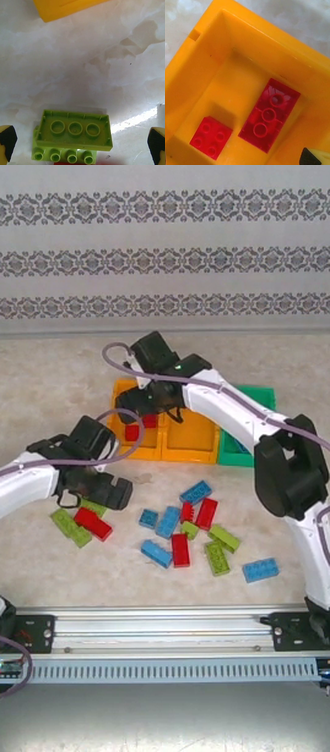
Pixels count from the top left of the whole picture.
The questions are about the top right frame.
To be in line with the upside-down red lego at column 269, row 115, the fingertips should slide 0.04 metres right.
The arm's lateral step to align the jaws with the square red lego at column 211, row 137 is 0.02 metres left.
